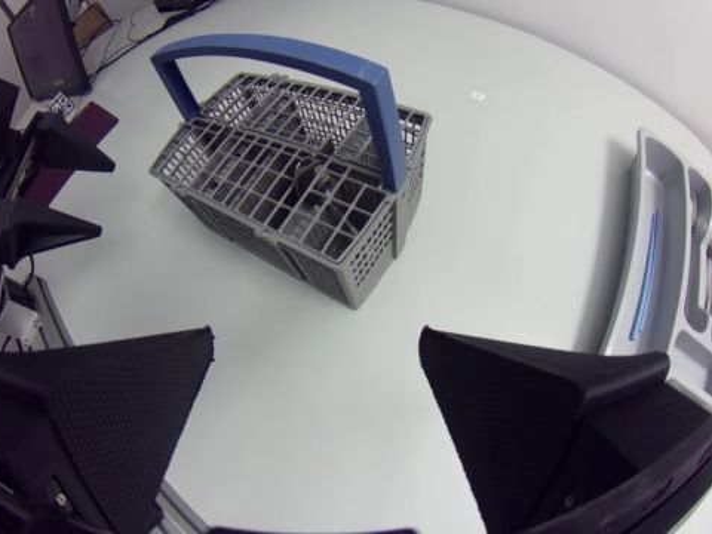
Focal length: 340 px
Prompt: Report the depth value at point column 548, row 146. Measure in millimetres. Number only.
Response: 364

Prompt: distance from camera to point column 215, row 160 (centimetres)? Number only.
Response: 26.1

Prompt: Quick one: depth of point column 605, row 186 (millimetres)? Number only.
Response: 334

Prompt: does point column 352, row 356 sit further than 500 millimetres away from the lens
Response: no

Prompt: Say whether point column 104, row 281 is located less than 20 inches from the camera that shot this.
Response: yes

